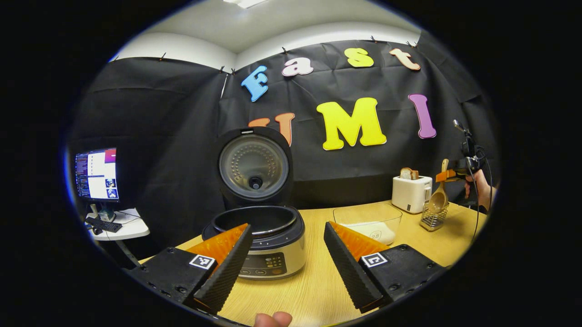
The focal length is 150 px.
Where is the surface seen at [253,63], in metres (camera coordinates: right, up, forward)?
(-0.323, 1.013, 0.926)

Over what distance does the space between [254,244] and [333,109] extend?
0.728 meters

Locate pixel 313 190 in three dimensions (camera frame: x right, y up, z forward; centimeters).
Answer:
(12.4, -14.3, 72.8)

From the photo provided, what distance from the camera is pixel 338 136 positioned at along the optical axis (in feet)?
2.198

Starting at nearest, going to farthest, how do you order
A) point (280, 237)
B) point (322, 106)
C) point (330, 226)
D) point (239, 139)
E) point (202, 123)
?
point (330, 226) → point (280, 237) → point (239, 139) → point (322, 106) → point (202, 123)

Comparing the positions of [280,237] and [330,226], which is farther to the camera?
[280,237]

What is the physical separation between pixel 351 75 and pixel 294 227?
0.862 m

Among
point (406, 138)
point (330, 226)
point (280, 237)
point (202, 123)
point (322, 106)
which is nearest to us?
point (330, 226)

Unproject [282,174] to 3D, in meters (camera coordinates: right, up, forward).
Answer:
(-0.019, -0.025, 0.379)

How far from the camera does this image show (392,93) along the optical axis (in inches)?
20.29

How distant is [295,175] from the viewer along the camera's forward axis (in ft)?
2.470

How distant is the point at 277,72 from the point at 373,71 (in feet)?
2.135

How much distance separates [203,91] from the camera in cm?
83.6

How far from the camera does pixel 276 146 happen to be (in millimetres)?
349

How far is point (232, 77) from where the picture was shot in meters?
1.008

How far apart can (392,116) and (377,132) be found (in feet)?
0.434

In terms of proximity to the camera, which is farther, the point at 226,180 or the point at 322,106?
the point at 322,106

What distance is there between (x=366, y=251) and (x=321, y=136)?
688mm

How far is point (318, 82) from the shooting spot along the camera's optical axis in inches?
27.59

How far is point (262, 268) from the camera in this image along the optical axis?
17.1cm

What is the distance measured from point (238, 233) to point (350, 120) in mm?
703

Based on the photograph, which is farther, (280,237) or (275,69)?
(275,69)

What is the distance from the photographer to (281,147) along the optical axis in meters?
0.348
